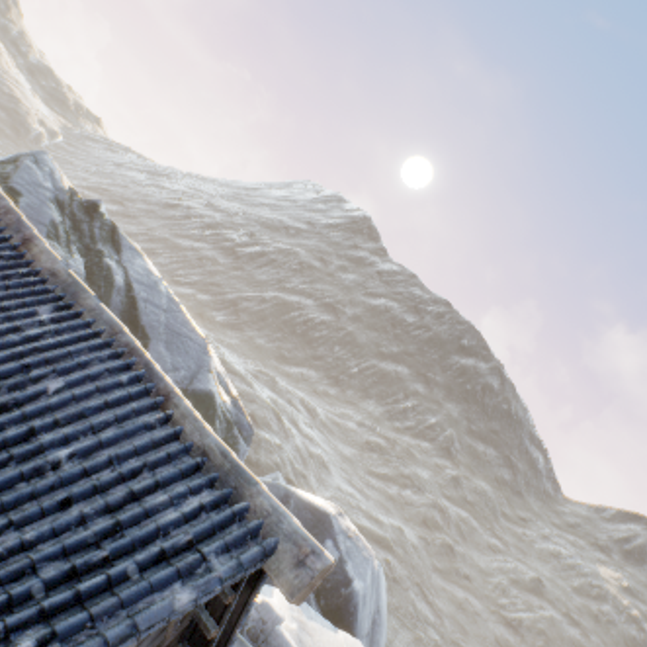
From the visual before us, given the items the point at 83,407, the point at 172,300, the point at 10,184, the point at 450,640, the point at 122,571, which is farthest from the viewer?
the point at 450,640

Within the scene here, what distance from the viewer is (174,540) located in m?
4.67

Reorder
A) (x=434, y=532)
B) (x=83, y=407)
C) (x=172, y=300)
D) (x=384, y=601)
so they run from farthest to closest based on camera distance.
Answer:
(x=434, y=532), (x=384, y=601), (x=172, y=300), (x=83, y=407)

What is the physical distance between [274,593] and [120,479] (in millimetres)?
17448

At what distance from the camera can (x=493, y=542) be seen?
7359 centimetres

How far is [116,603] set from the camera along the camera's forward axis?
4.22 metres

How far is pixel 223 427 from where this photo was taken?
2574cm

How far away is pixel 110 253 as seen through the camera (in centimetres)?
2448

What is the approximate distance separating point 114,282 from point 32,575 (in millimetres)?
20299

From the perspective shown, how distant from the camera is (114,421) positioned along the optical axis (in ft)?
17.9

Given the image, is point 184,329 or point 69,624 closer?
point 69,624

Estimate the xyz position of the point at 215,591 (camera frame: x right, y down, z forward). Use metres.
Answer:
(-0.72, 1.84, 4.50)

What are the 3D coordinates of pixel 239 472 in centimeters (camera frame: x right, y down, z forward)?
(-66, 120, 524)

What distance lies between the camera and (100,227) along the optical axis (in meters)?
25.4

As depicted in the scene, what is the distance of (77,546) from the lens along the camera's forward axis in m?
4.52

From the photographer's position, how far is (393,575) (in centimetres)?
4696

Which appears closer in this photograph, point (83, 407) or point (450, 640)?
point (83, 407)

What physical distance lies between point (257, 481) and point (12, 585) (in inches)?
69.1

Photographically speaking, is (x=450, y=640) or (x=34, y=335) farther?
(x=450, y=640)

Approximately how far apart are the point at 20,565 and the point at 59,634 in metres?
0.56

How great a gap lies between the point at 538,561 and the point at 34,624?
270 ft

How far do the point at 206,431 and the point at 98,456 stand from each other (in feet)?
2.81

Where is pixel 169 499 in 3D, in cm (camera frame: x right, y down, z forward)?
(-116, 133, 497)
